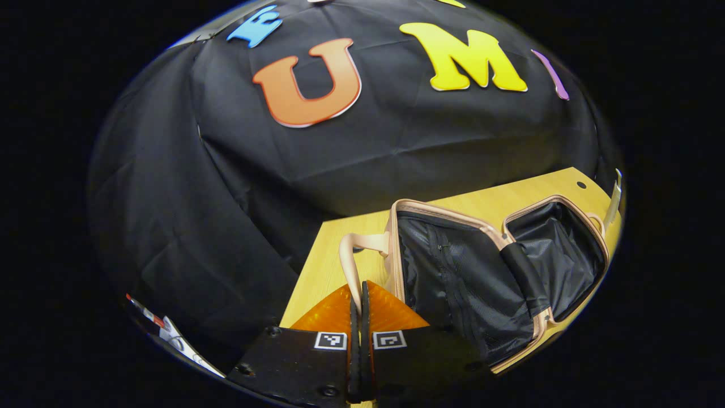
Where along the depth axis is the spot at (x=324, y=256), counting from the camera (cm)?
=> Depth: 41.6 centimeters.
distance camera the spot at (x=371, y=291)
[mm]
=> It's about 119 millimeters away.
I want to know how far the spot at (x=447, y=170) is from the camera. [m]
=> Estimated at 0.435 meters.
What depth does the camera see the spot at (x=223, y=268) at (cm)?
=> That's 37.9 centimeters.
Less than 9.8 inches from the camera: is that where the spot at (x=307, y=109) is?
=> No
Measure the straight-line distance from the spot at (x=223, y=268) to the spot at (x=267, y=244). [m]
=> I get 0.175 meters.
